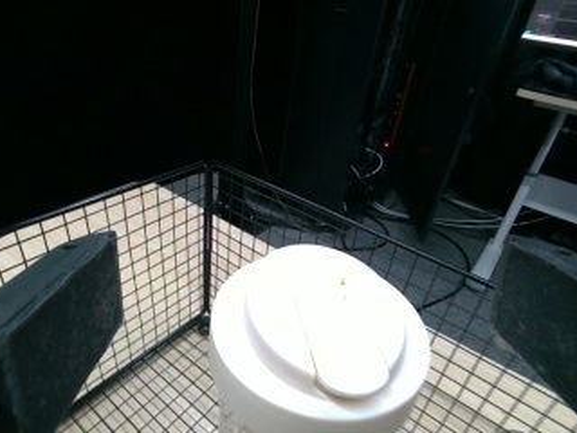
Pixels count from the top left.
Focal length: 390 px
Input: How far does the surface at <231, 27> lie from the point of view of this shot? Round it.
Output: Maybe 1.3 metres.
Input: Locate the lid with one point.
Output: <321, 343>
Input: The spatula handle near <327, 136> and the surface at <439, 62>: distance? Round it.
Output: I don't see the spatula handle anywhere in the frame.
